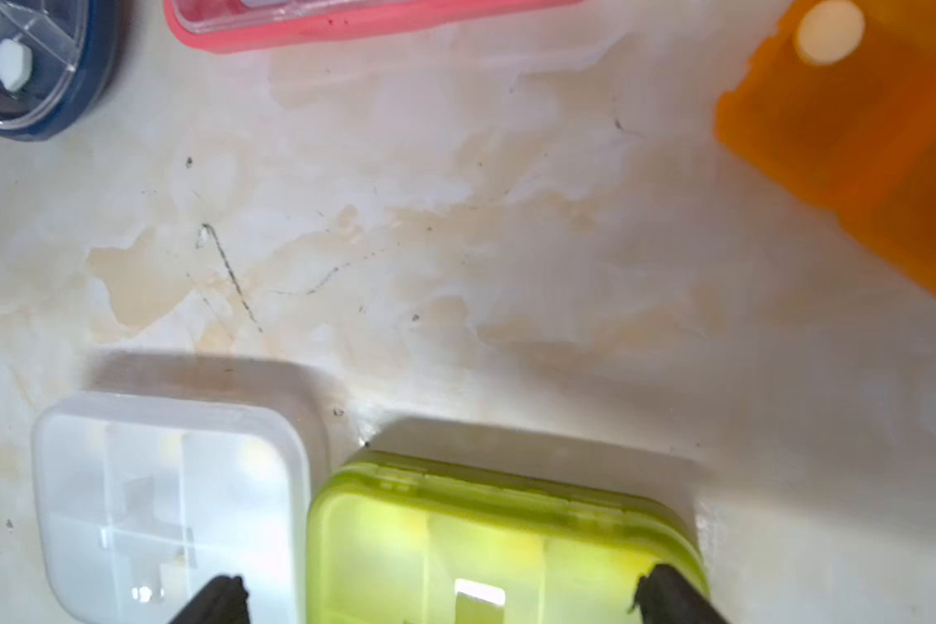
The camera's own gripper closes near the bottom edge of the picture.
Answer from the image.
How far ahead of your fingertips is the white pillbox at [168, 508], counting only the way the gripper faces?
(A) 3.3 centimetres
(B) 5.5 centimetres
B
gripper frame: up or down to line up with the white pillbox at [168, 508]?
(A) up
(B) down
B
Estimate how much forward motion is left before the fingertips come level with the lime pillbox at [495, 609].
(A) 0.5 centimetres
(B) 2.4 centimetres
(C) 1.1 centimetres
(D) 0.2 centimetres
B
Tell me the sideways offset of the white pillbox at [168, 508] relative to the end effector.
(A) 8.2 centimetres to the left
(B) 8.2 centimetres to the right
A
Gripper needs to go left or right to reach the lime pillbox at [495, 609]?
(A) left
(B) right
B
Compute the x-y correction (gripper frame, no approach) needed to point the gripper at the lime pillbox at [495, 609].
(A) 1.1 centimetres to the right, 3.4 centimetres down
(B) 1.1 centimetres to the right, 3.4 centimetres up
A
